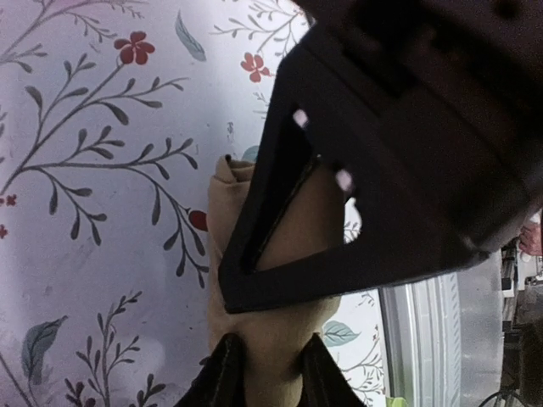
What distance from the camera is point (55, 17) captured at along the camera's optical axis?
7.9 cm

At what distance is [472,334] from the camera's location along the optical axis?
300 millimetres

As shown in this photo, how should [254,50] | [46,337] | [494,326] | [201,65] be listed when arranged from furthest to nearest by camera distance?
[494,326], [254,50], [201,65], [46,337]

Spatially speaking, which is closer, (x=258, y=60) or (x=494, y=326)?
(x=258, y=60)

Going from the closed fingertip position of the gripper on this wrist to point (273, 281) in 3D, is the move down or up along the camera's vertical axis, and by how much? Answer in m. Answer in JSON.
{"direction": "up", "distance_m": 0.031}

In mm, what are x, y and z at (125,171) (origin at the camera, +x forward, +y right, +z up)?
(93, -50, 10)

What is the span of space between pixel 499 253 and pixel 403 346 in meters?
0.520

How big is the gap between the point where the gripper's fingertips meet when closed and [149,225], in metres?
0.060

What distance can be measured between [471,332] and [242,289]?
386 mm

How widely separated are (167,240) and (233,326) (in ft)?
0.125

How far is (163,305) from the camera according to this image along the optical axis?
9.2cm

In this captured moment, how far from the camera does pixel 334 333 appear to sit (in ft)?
0.458

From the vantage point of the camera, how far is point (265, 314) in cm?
8.5

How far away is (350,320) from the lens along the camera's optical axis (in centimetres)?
14.9

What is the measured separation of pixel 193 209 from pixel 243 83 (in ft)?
0.222

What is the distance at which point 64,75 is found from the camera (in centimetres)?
8.2

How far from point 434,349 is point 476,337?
7.50 inches

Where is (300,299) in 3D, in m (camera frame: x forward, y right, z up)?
(0.065, 0.007, -0.024)

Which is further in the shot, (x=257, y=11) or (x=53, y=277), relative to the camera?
(x=257, y=11)

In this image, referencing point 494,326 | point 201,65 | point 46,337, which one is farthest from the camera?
point 494,326

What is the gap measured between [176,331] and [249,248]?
0.042 m

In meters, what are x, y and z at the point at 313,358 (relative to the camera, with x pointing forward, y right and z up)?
(0.077, 0.013, -0.047)

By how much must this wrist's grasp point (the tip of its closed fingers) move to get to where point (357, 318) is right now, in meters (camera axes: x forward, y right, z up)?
(0.059, 0.051, -0.017)

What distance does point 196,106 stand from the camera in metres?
0.115

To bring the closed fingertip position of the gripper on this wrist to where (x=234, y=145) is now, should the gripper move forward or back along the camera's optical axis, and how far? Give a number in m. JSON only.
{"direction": "forward", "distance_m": 0.030}

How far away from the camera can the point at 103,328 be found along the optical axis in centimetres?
7.7

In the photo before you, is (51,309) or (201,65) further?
(201,65)
